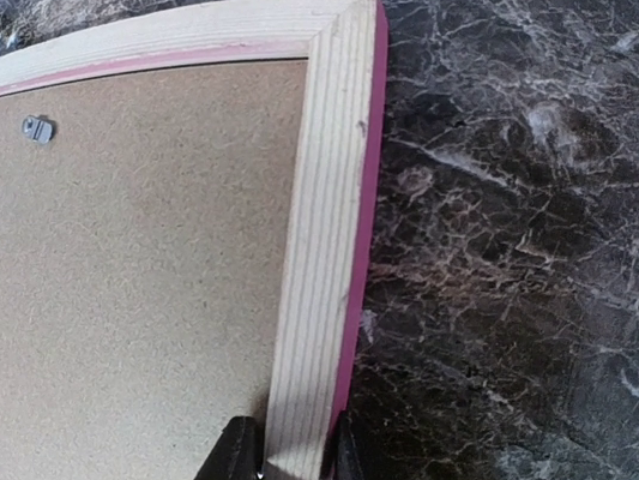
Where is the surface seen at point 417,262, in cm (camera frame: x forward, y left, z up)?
(9.7, -2.4, -0.5)

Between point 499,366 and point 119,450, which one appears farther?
point 119,450

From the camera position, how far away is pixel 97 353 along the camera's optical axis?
0.12 m

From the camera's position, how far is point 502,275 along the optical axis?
91mm

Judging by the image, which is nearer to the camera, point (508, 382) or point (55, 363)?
point (508, 382)

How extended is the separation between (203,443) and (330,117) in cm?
9.4

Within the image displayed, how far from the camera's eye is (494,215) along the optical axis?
91 millimetres

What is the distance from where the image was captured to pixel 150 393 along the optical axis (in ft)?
0.36

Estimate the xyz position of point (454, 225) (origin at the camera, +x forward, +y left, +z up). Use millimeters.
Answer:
(94, -32, 3)

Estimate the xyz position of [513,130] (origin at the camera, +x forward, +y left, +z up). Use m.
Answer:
(0.089, -0.047, 0.026)

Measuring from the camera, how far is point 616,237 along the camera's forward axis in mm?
82

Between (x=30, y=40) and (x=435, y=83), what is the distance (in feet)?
0.58

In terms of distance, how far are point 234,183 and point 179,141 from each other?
0.02 metres

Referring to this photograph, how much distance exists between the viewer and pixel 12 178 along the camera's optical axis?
130 millimetres

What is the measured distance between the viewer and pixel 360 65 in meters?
0.09

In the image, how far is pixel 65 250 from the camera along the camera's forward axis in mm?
120

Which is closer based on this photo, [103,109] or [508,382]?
[508,382]

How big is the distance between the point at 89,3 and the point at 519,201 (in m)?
0.17

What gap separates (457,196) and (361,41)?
42mm

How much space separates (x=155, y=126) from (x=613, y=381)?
14.3 centimetres

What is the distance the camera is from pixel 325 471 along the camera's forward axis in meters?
0.09
